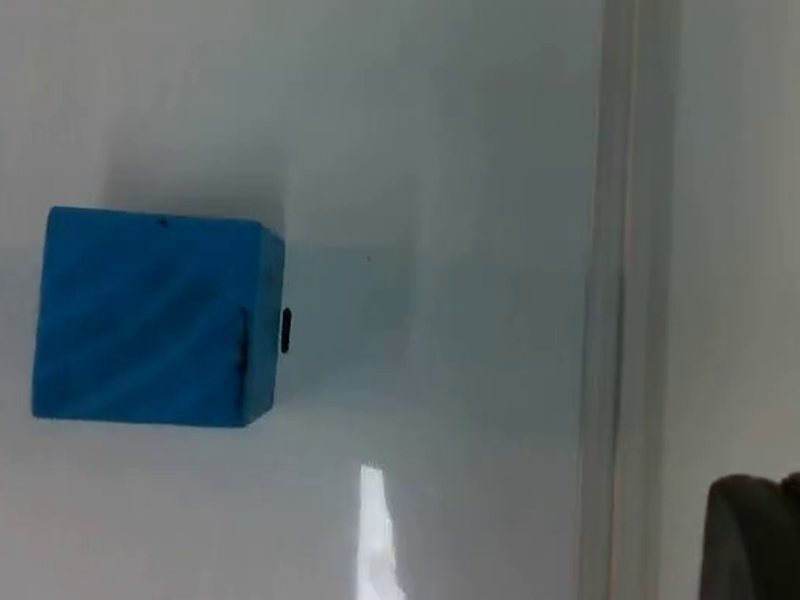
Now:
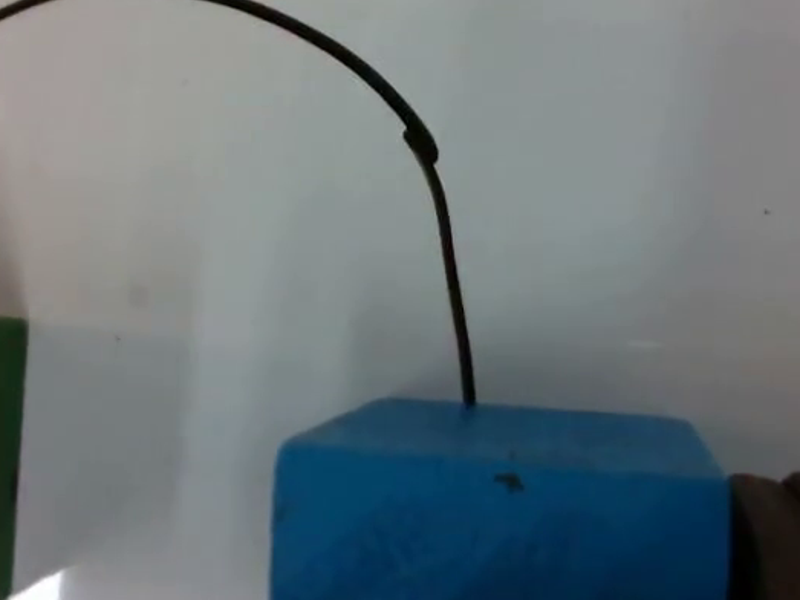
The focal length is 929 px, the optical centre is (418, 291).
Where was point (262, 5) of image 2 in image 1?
out of view
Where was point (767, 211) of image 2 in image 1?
[70, 139]
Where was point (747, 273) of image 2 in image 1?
[59, 173]
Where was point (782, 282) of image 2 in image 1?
[78, 177]
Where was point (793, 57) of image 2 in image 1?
[79, 54]
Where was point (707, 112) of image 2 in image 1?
[34, 84]
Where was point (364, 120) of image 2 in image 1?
out of view
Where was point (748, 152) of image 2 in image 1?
[58, 106]
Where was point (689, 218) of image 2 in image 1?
[26, 143]
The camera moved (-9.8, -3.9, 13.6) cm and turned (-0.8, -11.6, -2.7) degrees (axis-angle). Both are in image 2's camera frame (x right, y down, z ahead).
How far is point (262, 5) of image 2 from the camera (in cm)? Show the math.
Match in image 1: out of view, so can't triangulate
Estimated depth ≈ 16.7 cm
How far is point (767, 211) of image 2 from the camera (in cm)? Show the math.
Match in image 1: (70, 139)
Lens distortion: small
With the camera's turn undone = (70, 139) rotated by (0.8, 11.6, 2.7) degrees = (279, 123)
Shift in x = 279 − 767 = -488 px
Pixels from centre = 279 − 418 = -139 px
Depth = (focal length × move right − pixels from centre × move ahead) ÷ shift = (929 × (-9.8) − (-139) × 13.6) ÷ (-488) = (-9104.2 − (-1890.4)) ÷ (-488) = -7213.8 ÷ (-488) = 14.8 cm
